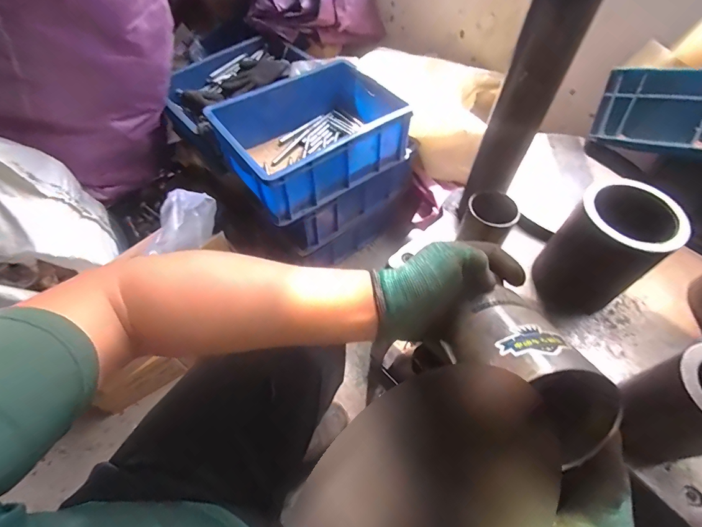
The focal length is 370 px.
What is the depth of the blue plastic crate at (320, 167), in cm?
87.8
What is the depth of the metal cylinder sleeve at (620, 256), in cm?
47.9
